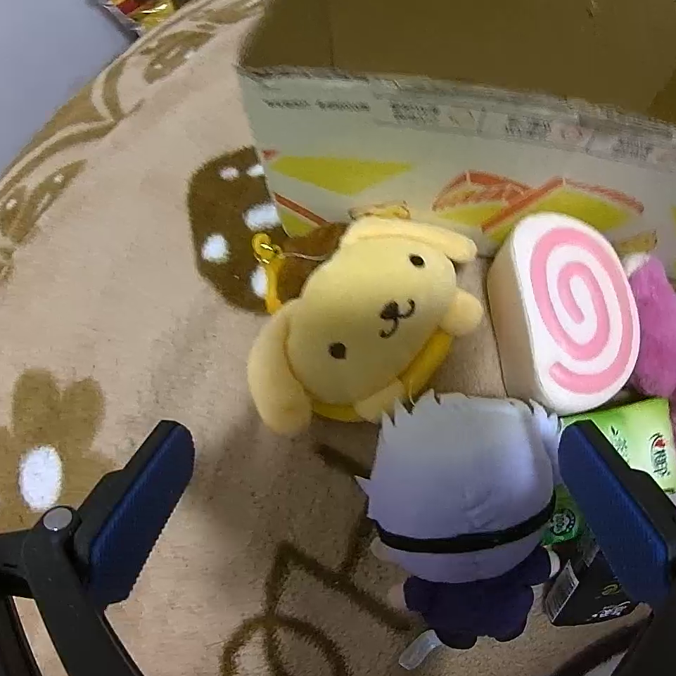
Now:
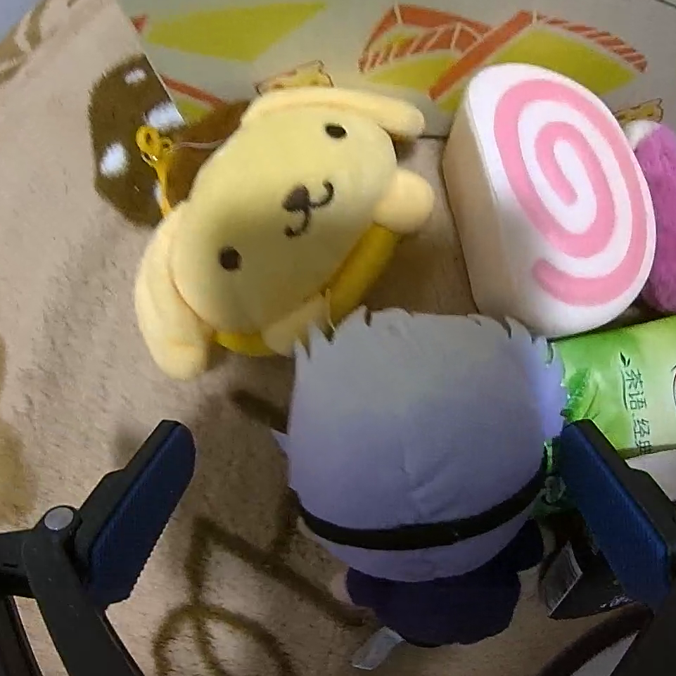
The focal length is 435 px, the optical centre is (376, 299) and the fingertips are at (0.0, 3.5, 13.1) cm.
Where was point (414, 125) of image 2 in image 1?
[470, 255]
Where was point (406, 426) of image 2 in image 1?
[464, 468]
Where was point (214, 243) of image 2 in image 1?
[326, 338]
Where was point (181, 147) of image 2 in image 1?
[291, 256]
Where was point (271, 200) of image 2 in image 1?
[370, 309]
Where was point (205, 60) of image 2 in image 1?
[315, 189]
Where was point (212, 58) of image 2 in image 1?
[321, 189]
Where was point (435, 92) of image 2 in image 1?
[485, 226]
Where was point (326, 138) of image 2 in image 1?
[410, 266]
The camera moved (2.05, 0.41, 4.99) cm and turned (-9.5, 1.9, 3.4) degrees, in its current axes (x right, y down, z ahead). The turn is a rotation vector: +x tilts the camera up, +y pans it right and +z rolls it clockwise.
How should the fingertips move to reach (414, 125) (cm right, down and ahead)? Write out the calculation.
Match in image 1: (470, 255)
Lens distortion: too large to triangulate
Depth by eye ~ 13.6 cm
Right of the camera ~ 1.3 cm
Down from the camera ~ -5.8 cm
From the fingertips = (right, down, depth) - fingertips = (1.3, -5.8, 13.6) - (0.0, 3.5, 13.1) = (1.3, -9.3, 0.5) cm
Between the fingers? no
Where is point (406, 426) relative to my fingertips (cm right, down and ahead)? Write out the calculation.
Match in image 1: (464, 468)
Lens distortion: too large to triangulate
Depth by eye ~ 8.6 cm
Right of the camera = (x - centre x) * depth / focal length = (406 - 376) * 8.6 / 435 = 0.6 cm
Down from the camera = (y - centre y) * depth / focal length = (426 - 299) * 8.6 / 435 = 2.5 cm
From the fingertips = (right, down, depth) - fingertips = (0.6, 2.5, 8.6) - (0.0, 3.5, 13.1) = (0.6, -1.0, -4.5) cm
Between the fingers? no
